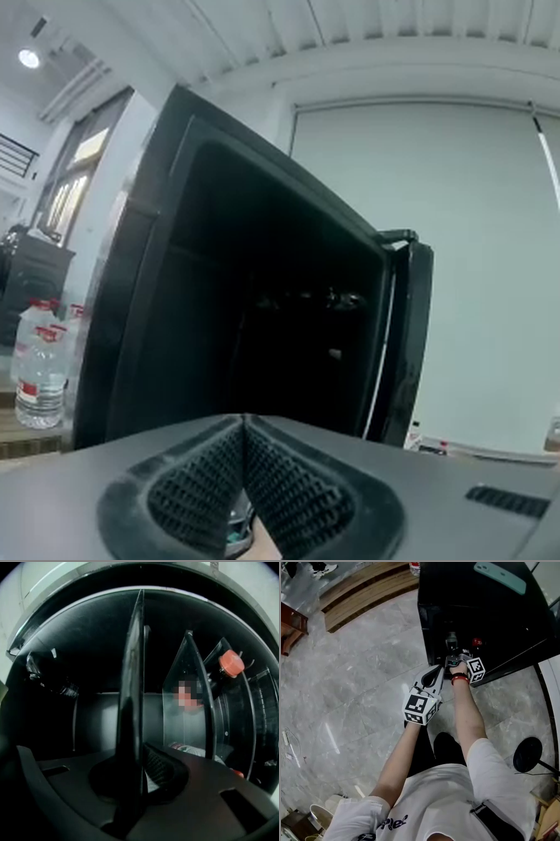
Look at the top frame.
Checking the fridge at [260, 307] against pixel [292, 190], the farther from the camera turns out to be the fridge at [260, 307].
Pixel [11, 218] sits 3.76 m from the camera.
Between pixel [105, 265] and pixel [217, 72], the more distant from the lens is pixel [217, 72].
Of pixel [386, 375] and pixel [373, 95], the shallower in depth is pixel [386, 375].
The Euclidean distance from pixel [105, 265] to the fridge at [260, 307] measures 0.40 m.
